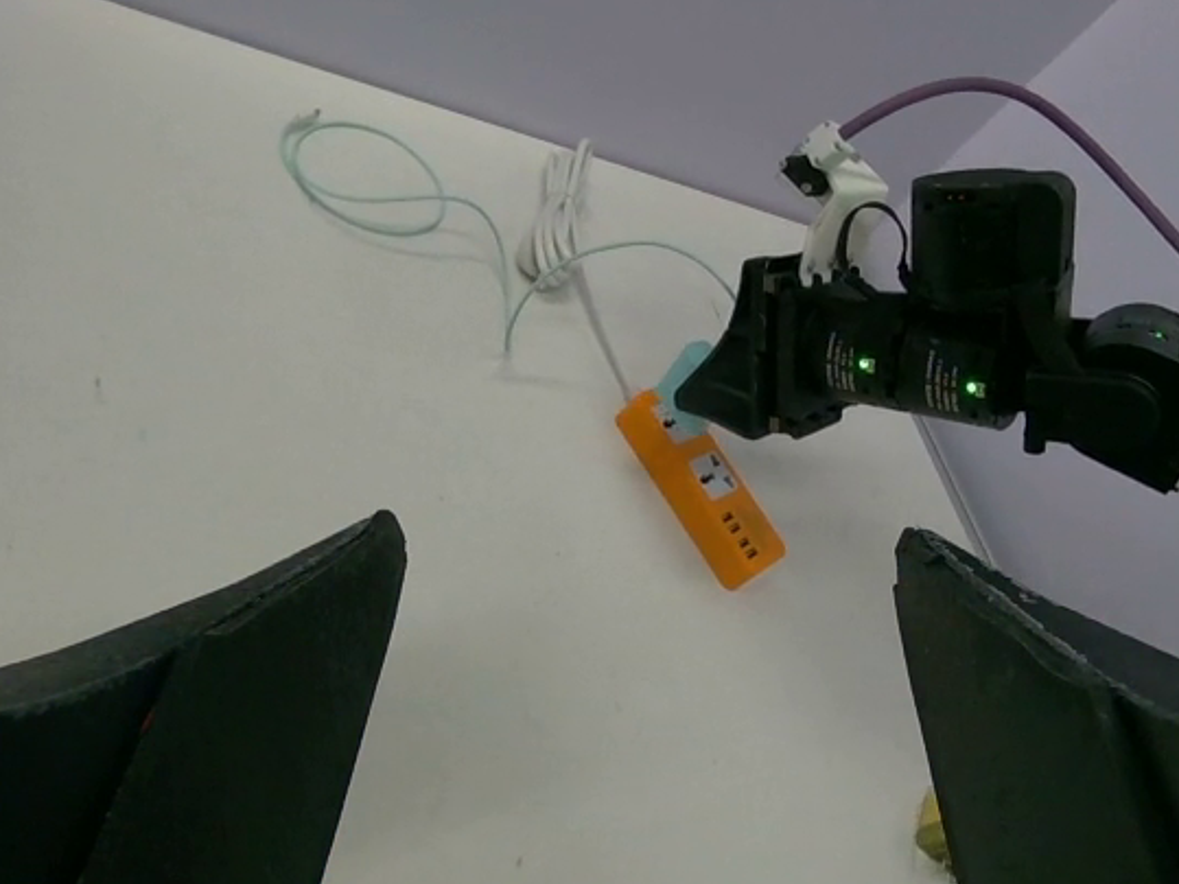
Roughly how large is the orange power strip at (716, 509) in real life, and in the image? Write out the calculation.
Real size ≈ 15.4 cm
Edges: (640, 395), (758, 572)
Apparent size = sqrt((758 - 640)^2 + (572 - 395)^2) = 213 px
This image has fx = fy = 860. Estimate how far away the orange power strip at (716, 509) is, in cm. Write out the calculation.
Distance from the camera = focal length * real size / apparent size = 860 * 15.4 / 213 = 62.2 cm
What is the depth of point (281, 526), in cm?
45.7
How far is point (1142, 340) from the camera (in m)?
0.363
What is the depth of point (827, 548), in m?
0.718
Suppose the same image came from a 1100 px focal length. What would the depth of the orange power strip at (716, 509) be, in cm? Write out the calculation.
Distance from the camera = focal length * real size / apparent size = 1100 * 15.4 / 213 = 79.5 cm
